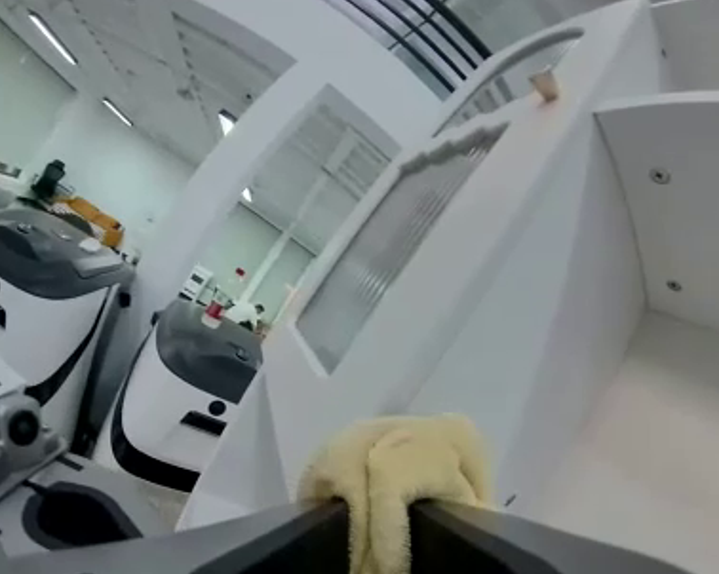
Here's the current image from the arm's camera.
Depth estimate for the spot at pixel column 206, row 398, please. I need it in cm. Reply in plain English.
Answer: The camera is separated from the spot at pixel column 206, row 398 by 75.8cm.
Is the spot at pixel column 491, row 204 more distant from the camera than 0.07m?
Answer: yes
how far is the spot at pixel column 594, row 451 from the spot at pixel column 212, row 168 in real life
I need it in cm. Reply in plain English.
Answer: The vector from the spot at pixel column 212, row 168 to the spot at pixel column 594, row 451 has a length of 171.5cm.
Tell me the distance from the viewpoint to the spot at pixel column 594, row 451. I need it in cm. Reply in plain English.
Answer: The camera is separated from the spot at pixel column 594, row 451 by 20.2cm.
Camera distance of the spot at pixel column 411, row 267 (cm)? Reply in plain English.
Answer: The spot at pixel column 411, row 267 sits 17.9cm from the camera.
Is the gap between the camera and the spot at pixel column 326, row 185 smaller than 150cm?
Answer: no
